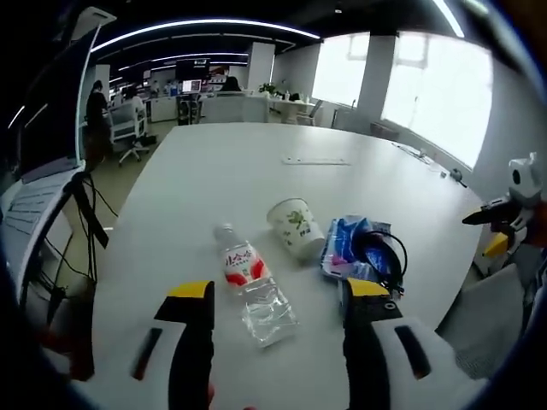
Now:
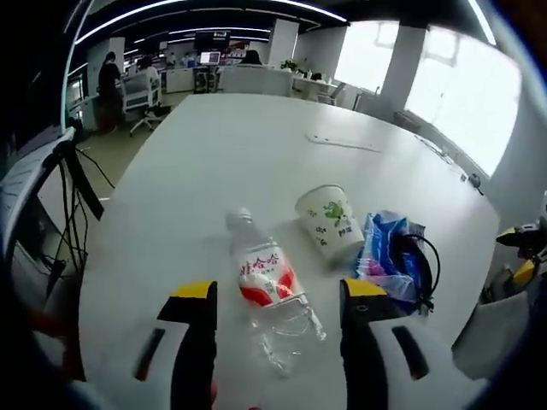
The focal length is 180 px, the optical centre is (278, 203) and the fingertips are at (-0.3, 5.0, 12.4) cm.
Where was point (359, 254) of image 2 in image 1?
[323, 252]
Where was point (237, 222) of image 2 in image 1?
[222, 233]
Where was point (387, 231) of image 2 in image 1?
[350, 230]
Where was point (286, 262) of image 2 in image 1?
[257, 256]
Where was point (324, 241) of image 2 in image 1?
[289, 242]
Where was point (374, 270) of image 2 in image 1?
[337, 262]
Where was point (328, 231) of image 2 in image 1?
[292, 234]
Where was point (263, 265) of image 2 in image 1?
[240, 258]
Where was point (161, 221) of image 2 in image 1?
[159, 238]
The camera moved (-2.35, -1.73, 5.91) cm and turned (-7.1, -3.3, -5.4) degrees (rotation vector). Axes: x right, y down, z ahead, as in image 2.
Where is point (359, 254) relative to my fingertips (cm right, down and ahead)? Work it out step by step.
Same point in image 1: (323, 252)
Lens distortion: too large to triangulate
Depth: about 20.6 cm
Right of the camera: about 10.2 cm
Down from the camera: about 6.5 cm
Offset = (right, down, depth) - fingertips = (10.2, 6.5, 20.6) - (-0.3, 5.0, 12.4) = (10.5, 1.5, 8.2) cm
If I closed now, would that point be between the fingertips? no
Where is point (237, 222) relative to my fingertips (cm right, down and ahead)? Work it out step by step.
Same point in image 1: (222, 233)
Lens distortion: too large to triangulate
Depth: about 18.1 cm
Right of the camera: about -4.3 cm
Down from the camera: about 2.0 cm
Offset = (right, down, depth) - fingertips = (-4.3, 2.0, 18.1) - (-0.3, 5.0, 12.4) = (-4.0, -3.0, 5.7) cm
If I closed now, would that point be between the fingertips? no
